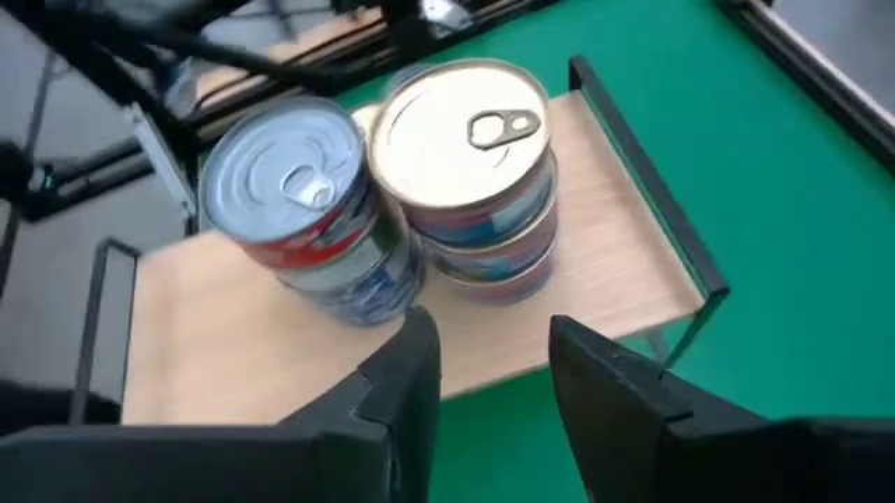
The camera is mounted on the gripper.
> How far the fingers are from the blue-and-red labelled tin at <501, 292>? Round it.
7 inches
